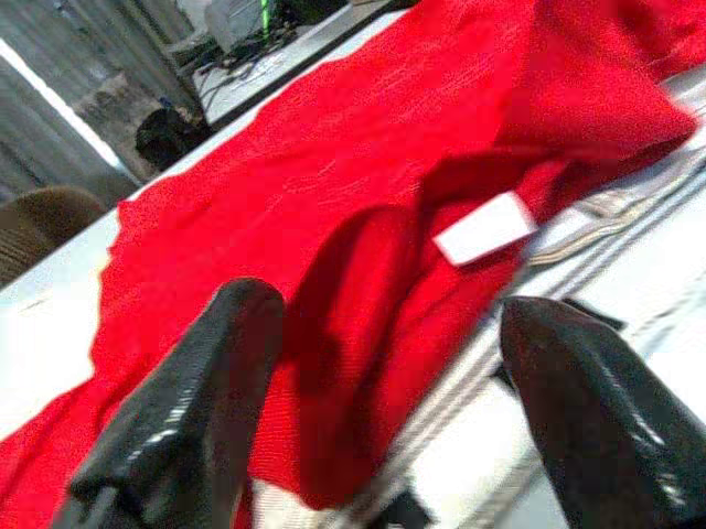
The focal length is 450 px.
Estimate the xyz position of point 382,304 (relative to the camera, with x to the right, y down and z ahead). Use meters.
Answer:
(0.008, 0.012, 0.134)

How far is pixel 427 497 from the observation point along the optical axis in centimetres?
12.4

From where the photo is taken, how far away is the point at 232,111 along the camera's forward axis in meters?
0.765

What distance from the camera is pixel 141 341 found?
0.833 feet

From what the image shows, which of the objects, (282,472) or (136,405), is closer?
(136,405)

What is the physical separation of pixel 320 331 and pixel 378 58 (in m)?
0.363

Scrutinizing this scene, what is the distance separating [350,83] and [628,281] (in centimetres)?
33.7

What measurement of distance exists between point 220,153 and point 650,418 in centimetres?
52.5

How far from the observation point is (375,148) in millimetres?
289

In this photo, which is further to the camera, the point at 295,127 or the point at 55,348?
the point at 295,127

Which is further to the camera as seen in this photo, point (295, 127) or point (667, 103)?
point (295, 127)

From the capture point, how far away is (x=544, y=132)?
0.142 meters

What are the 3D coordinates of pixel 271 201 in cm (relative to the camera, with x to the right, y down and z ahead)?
(-5.9, -4.4, 31.3)

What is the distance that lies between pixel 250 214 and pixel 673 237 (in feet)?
0.817

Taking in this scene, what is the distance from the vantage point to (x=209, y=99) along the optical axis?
966 millimetres

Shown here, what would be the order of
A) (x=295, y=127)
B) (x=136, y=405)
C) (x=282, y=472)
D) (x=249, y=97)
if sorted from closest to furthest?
1. (x=136, y=405)
2. (x=282, y=472)
3. (x=295, y=127)
4. (x=249, y=97)

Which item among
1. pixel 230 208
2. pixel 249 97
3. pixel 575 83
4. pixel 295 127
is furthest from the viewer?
pixel 249 97

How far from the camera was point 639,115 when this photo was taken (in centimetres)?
14.6

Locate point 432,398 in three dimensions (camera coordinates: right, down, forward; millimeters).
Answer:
(24, 42, 142)

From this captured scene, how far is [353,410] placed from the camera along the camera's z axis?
131mm

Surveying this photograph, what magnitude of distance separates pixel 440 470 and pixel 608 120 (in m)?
0.120

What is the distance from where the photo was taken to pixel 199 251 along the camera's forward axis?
31.9 centimetres

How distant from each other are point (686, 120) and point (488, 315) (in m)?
0.091
